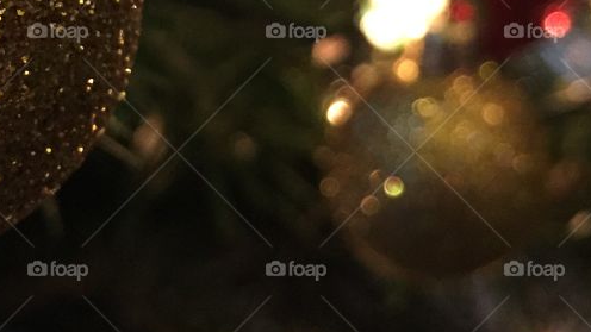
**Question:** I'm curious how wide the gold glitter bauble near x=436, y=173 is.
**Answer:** Roughly 54 millimeters.

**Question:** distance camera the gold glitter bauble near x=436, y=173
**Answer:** Roughly 454 millimeters.

